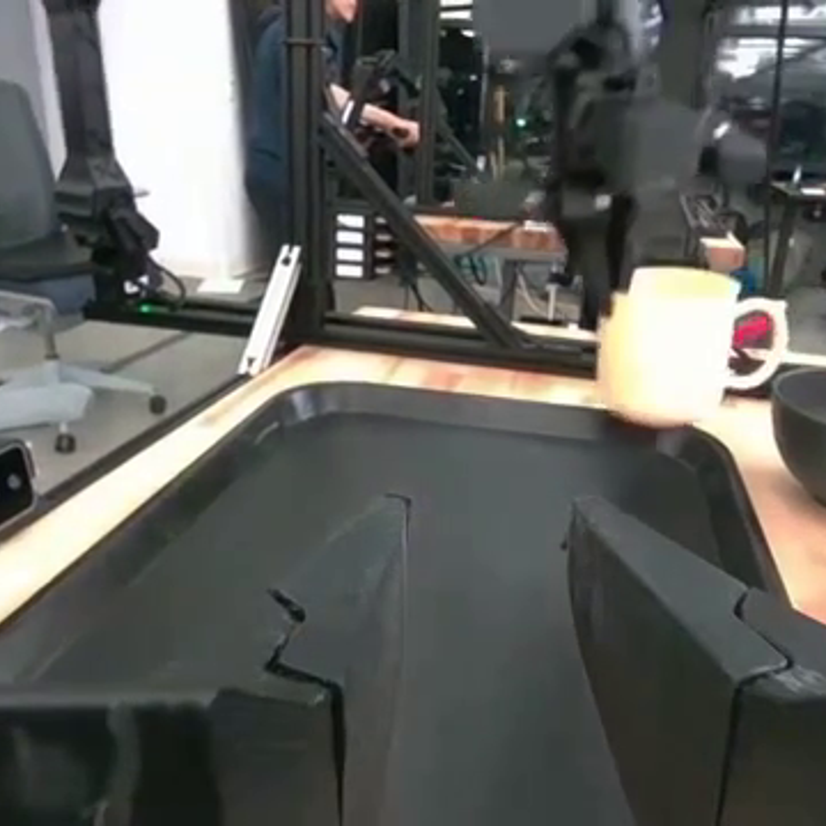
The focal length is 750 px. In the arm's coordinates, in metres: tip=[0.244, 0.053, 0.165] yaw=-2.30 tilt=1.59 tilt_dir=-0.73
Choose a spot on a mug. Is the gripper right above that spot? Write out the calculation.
Mug: at (678, 345)
Going straight down, the gripper lands: below the picture
Offset right in the picture ≈ 0.151 m
Offset up in the picture ≈ 0.388 m
Picture right, in the arm's axes = (cos(yaw), sin(yaw)) = (cos(-2.30), sin(-2.30)) = (-0.666, -0.746)
Picture up, in the arm's axes = (-sin(yaw), cos(yaw)) = (0.746, -0.666)
Move = offset right · picture right + offset up · picture up = 0.151 · (-0.666, -0.746) + 0.388 · (0.746, -0.666) = (0.189, -0.371) m
Goal = tip + move = (0.244, 0.053) + (0.189, -0.371) = (0.433, -0.318) m
Length of the move = √(0.189² + (-0.371)²) = 0.416 m
Lined up (within 0.02 m)? 0.416 ≥ 0.02, so no
